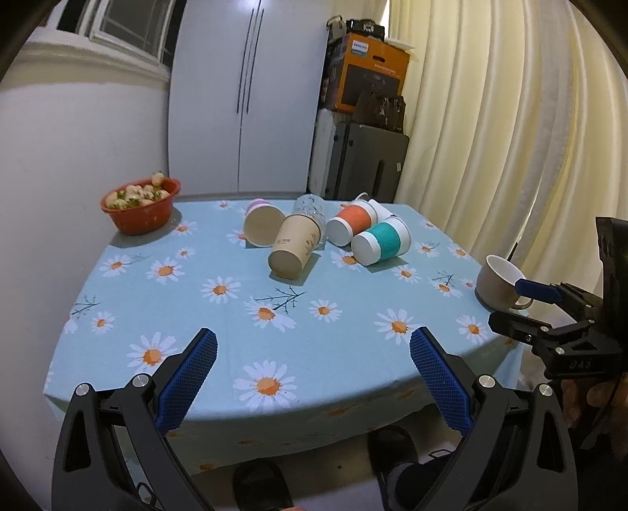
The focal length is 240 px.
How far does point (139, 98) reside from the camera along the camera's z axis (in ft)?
2.38

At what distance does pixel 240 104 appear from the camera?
1263 millimetres

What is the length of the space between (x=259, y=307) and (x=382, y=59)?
5.115ft

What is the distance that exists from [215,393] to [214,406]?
0.57 inches

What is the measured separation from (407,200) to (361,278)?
1120mm

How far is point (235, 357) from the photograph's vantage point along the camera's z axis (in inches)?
9.18

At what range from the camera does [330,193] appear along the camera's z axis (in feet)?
4.94

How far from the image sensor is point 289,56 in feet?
3.75

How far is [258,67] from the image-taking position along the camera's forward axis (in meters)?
1.14

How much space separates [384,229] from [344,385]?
0.27 m

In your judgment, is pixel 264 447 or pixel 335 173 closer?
pixel 264 447

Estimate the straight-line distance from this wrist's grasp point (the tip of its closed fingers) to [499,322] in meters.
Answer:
0.14

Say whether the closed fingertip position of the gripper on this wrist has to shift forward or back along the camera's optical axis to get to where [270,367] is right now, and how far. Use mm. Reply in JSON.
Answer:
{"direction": "forward", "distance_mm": 102}

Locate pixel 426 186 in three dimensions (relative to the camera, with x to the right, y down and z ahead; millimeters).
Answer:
(604, -418, 1183)

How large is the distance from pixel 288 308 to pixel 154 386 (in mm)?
246

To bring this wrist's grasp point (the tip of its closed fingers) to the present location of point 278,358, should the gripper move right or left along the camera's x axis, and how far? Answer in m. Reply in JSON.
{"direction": "left", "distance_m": 0.039}

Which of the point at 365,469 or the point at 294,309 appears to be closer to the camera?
the point at 294,309

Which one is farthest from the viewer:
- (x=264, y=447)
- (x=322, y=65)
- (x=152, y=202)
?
(x=322, y=65)

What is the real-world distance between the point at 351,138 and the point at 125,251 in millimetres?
1202

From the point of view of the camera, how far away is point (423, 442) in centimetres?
48.8

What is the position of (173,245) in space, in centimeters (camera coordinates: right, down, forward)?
(-25.3, -3.2, 38.0)

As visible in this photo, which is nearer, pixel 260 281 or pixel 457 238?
pixel 260 281

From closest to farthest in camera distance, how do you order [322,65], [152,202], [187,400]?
[187,400], [152,202], [322,65]

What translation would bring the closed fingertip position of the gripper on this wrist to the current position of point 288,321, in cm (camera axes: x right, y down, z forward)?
(-3.2, 3.6, 15.8)

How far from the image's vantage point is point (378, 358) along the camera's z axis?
0.26 m

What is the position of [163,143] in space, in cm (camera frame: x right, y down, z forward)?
(-98.9, -77.5, 120.9)

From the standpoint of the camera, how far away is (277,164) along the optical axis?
5.217 feet
